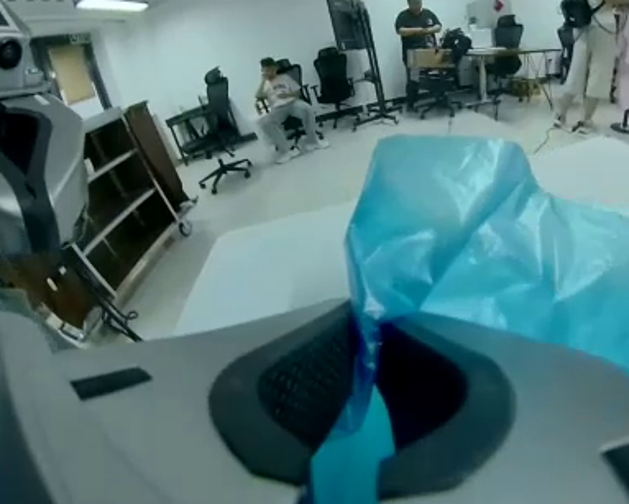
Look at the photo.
**Estimate the true distance between the point at [587, 114] and the point at [322, 66]. I need it in m. Just the number.**
3.40

**how far the point at [202, 237] from the point at [337, 84]
I need it in m. Just the number.**
2.73

**What's the range from the camera to the point at [283, 40], in m? Just the number.**
2.83

**camera to the point at [258, 46] distance pls
I need it in m. Just the number.**
2.93

**Can you tell how far the point at [587, 114] is from the camera, in m? Just the number.**
1.12

**the depth at the point at [337, 84], in m? Just the number.**
2.99

